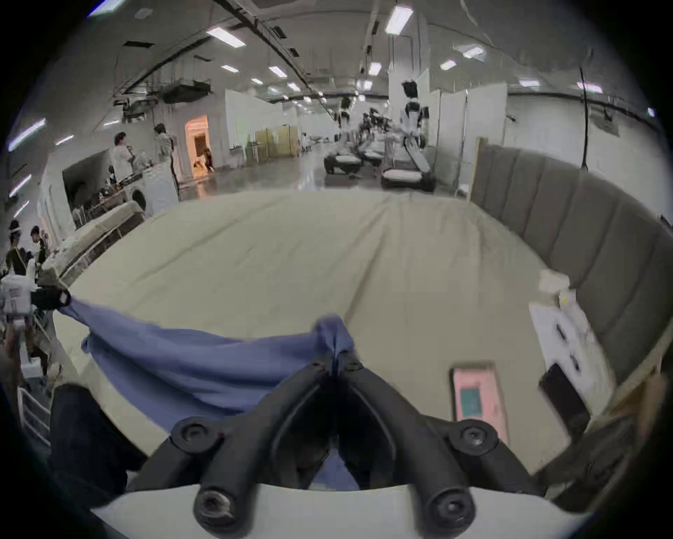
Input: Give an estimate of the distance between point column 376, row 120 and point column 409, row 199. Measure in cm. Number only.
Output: 168.8
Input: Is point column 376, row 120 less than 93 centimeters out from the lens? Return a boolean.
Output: False
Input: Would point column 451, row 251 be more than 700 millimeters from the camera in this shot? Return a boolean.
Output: False
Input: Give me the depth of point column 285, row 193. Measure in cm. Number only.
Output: 94.5
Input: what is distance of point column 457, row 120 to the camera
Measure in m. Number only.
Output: 2.250
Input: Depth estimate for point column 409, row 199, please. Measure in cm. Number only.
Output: 85.2
